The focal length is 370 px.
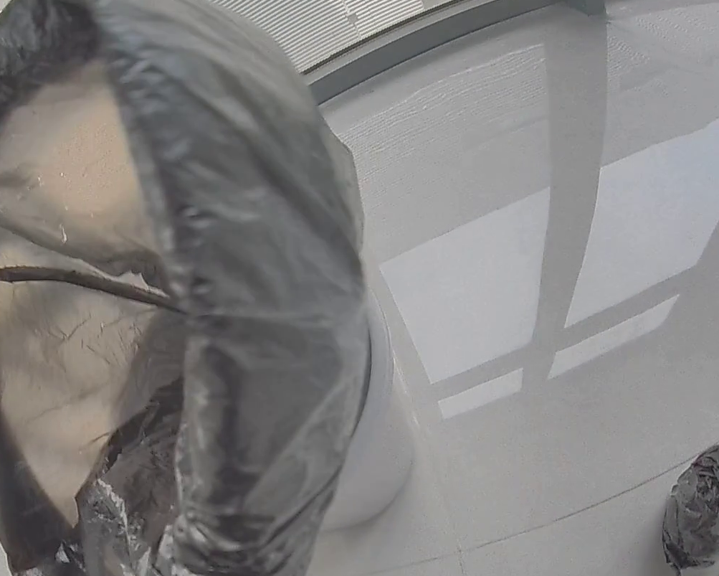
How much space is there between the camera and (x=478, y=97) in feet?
2.288

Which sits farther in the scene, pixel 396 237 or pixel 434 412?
pixel 396 237

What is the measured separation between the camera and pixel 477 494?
34.5 centimetres

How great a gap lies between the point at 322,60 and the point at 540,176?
0.592 meters

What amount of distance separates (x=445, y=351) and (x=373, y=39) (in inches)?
29.95

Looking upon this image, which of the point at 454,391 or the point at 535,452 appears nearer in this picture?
the point at 535,452

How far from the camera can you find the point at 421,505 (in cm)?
35.3

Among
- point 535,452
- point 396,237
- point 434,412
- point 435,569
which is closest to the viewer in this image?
point 435,569

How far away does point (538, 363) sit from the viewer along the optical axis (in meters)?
0.407

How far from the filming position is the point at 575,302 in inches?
17.06

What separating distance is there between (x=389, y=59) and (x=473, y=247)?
554 millimetres

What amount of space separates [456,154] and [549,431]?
44.5 cm

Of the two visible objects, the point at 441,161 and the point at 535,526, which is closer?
the point at 535,526

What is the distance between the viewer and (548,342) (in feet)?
1.367

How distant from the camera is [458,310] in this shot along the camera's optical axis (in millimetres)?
475

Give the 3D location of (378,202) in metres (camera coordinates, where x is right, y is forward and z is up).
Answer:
(0.032, 0.627, 0.138)

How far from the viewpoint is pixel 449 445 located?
0.384 meters

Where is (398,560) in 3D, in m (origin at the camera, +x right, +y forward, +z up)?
(0.056, 0.323, -0.270)

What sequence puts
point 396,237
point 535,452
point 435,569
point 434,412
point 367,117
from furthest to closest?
point 367,117 > point 396,237 > point 434,412 > point 535,452 > point 435,569

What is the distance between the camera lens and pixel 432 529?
335 mm

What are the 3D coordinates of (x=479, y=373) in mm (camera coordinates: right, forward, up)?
(139, 421, -91)

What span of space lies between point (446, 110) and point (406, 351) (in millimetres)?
486

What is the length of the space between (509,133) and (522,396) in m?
0.434
